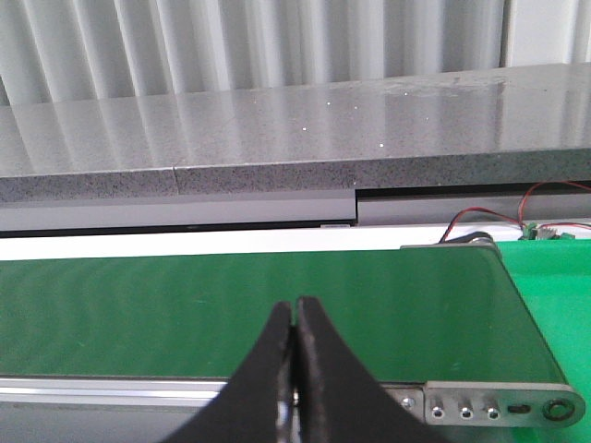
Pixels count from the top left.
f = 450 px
Checking: how far is the belt at (186, 315) from my camera right now?
1) 333 millimeters
2) 215 millimeters
1) 333 millimeters
How far does the point at (479, 321) lie from the point of view of this shot?
1) 417 millimeters
2) 293 millimeters
2) 293 millimeters
What's the distance to the point at (135, 159) from the camera position?
1) 143 millimeters
2) 68 millimeters
3) 301 millimeters
4) 632 millimeters
4) 632 millimeters
Is the point at (210, 327) less than 200 millimeters out from the lens?
1) Yes
2) No
2) No
